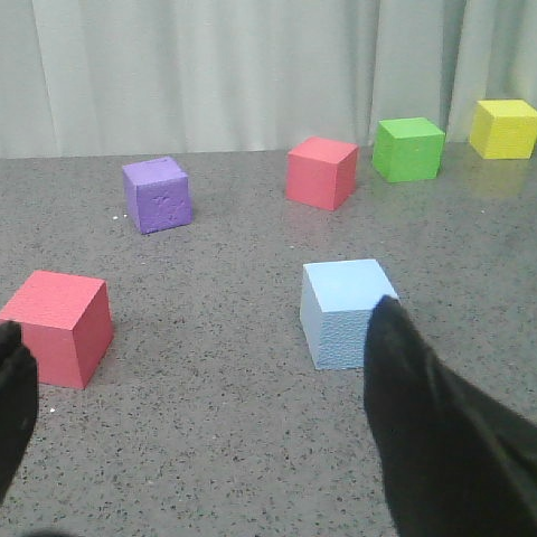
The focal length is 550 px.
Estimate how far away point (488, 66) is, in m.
0.73
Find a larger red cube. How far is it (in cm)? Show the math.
Position in the image: (320, 165)
Edge pixels: (318, 206), (324, 138)
Apparent span = √((324 - 318)² + (206 - 138)²) = 68 px
True span ≈ 8.2 cm
Depth = focal length · true span / apparent span = 550 · 8.2 / 68 = 66.3 cm
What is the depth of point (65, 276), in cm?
43.2
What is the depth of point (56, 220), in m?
0.63
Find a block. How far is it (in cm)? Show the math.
Position in the image: (62, 312)
Edge pixels: (45, 383), (62, 274)
Apparent span = √((62 - 45)² + (383 - 274)²) = 110 px
True span ≈ 8.4 cm
Depth = focal length · true span / apparent span = 550 · 8.4 / 110 = 42.0 cm
